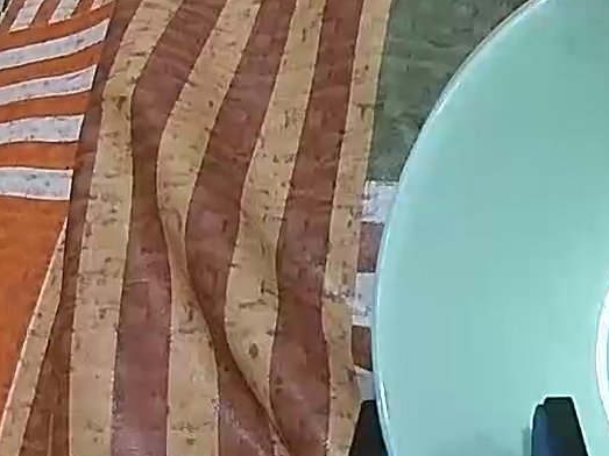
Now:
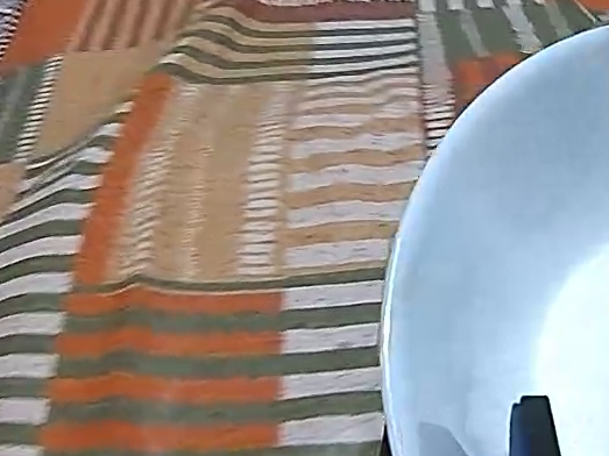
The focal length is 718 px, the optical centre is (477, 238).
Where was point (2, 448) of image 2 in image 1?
out of view
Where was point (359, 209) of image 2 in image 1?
out of view
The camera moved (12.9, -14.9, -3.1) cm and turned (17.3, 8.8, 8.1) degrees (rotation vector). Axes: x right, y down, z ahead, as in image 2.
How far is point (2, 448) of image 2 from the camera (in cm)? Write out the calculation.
Match in image 1: out of view, so can't triangulate
Depth by eye ≈ 26.3 cm
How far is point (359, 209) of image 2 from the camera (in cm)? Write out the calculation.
Match in image 1: out of view, so can't triangulate
Depth by eye ≈ 36.9 cm
